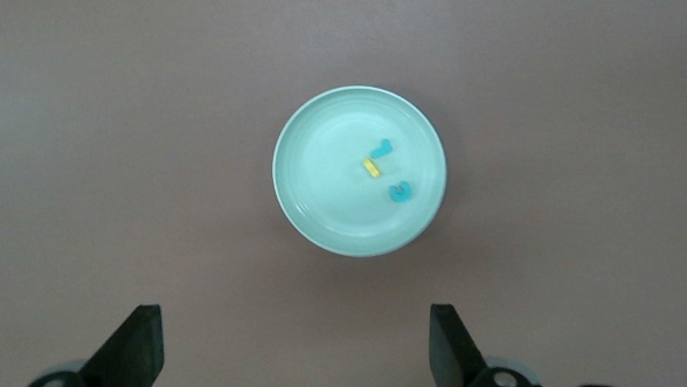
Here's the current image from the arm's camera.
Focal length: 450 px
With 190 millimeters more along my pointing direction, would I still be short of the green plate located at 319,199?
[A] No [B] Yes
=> [B]
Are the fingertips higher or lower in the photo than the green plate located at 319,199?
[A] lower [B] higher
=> [A]
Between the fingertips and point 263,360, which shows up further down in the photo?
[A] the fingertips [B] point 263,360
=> [B]
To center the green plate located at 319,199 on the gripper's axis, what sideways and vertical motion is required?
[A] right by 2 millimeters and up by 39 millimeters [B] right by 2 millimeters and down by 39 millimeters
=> [B]
